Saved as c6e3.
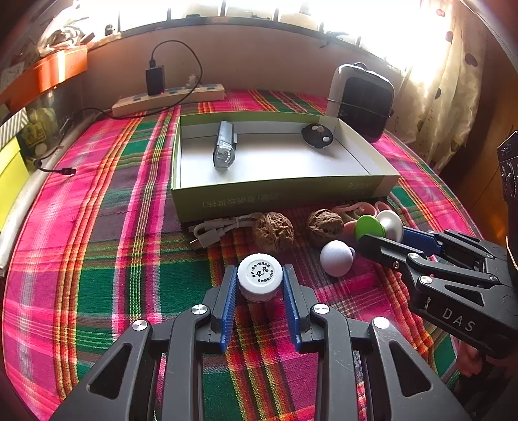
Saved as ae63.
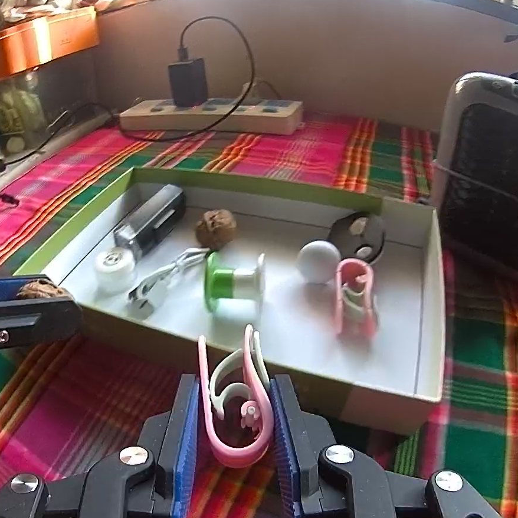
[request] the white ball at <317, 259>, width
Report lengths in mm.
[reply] 25 mm
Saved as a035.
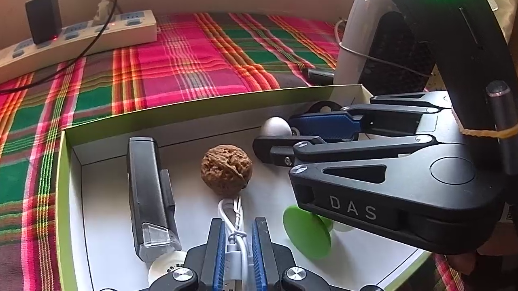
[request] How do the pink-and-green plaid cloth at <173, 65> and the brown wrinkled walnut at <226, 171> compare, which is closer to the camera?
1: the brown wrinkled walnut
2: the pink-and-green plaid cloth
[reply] 1
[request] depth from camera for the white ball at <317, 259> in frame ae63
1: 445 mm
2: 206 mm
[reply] 2
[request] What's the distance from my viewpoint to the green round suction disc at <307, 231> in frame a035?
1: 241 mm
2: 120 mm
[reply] 2
